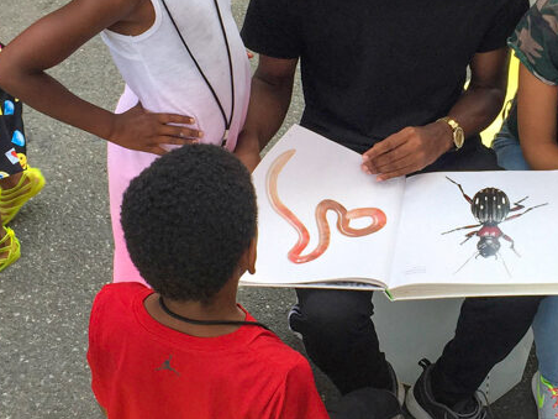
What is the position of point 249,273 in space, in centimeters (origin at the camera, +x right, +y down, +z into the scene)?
(-5, 12, 177)

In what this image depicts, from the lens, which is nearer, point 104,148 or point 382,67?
point 382,67

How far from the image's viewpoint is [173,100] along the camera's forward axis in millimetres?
2044

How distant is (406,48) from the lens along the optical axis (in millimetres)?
2078

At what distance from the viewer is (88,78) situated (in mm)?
3556

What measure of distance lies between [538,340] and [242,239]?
1.09 metres

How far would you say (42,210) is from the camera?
312 centimetres

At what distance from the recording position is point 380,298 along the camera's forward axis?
88.3 inches

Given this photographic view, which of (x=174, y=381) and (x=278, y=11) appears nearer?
(x=174, y=381)

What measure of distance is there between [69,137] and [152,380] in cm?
197

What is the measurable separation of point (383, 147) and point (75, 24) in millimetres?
672

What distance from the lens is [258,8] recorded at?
6.85ft

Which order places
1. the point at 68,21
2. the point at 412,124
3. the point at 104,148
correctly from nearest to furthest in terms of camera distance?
the point at 68,21, the point at 412,124, the point at 104,148

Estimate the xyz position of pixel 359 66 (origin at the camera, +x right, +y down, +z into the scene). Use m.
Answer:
(0.19, -0.33, 2.14)

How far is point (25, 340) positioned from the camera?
273cm

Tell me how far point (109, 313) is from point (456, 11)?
3.31ft

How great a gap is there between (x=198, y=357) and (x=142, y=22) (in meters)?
0.79

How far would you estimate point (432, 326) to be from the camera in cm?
232

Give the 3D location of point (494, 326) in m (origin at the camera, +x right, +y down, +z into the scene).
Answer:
(0.49, 0.27, 2.08)

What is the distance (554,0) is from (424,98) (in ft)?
1.29

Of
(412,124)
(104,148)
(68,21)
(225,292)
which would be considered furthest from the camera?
(104,148)

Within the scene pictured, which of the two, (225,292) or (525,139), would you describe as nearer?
(225,292)

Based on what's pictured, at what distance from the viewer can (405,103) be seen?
218 cm
